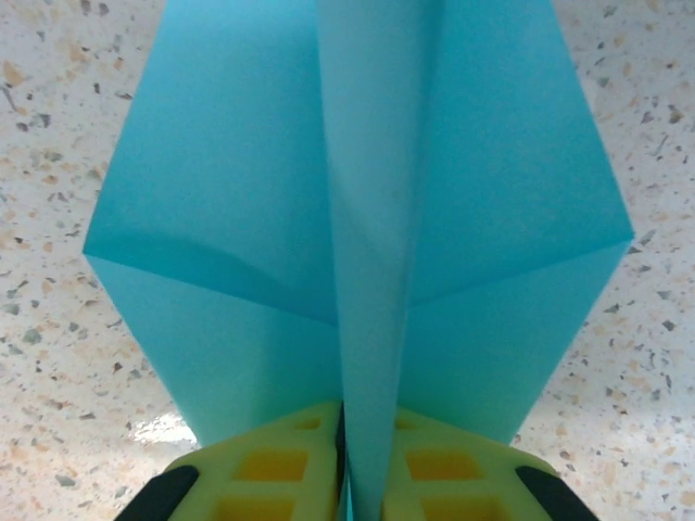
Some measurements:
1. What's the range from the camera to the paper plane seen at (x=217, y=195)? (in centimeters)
~8.8 centimeters
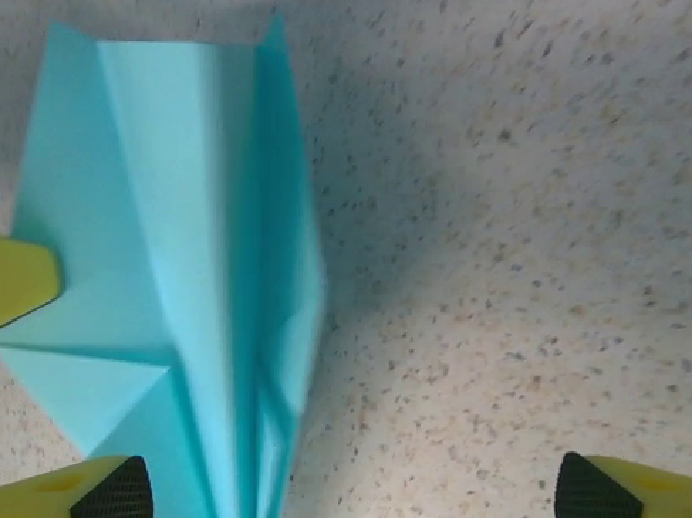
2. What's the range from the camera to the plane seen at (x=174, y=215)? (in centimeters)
~16.3 centimeters
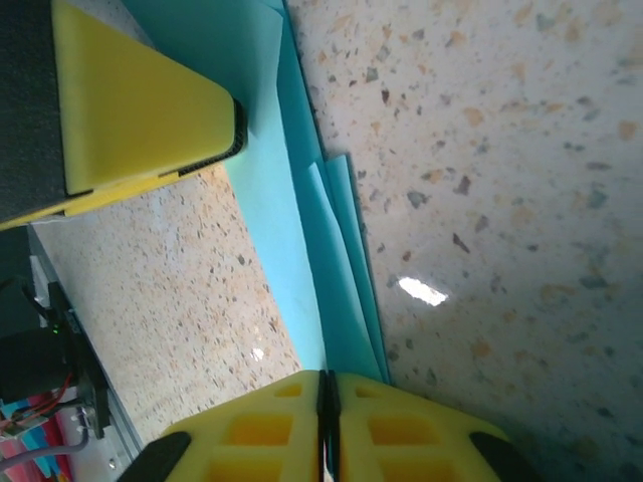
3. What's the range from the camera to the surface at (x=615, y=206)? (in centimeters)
~5.2 centimeters
